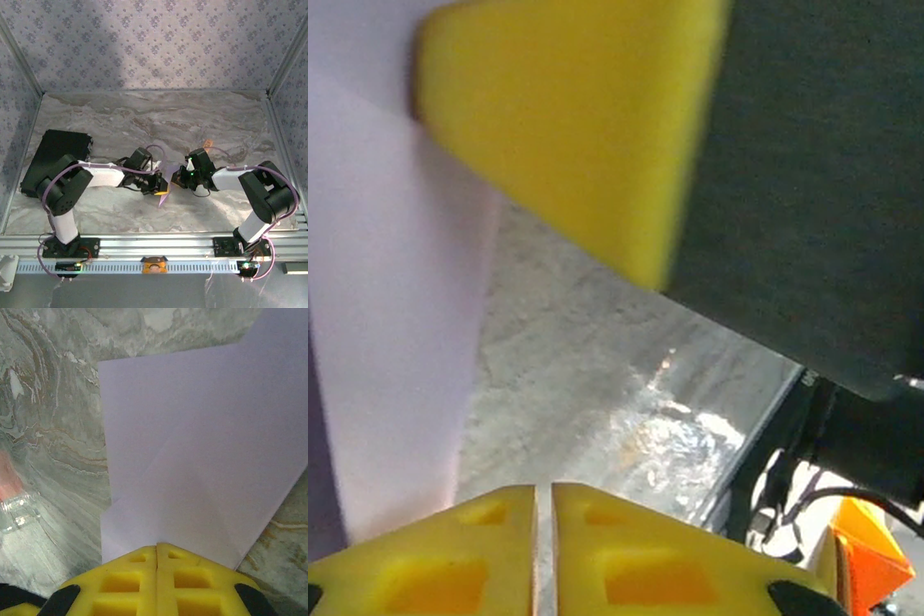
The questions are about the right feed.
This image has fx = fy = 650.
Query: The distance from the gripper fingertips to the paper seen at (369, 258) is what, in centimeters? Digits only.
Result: 4.5
